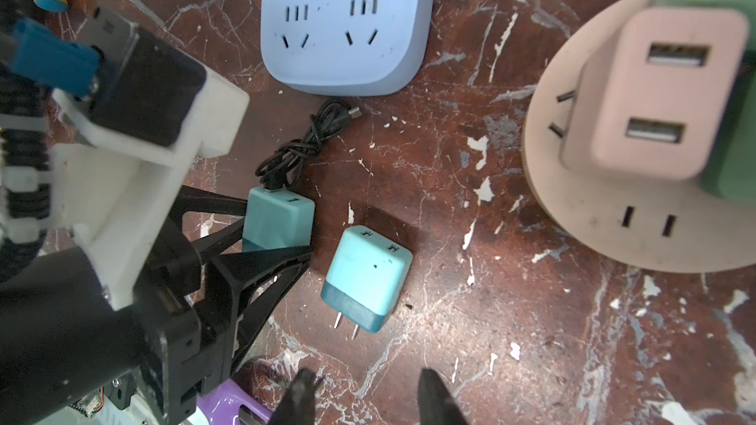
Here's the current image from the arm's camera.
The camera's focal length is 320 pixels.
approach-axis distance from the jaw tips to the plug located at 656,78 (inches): 1
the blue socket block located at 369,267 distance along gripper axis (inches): 3
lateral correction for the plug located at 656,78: right
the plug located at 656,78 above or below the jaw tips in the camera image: above
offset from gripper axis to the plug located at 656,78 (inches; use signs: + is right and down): (3, -3)
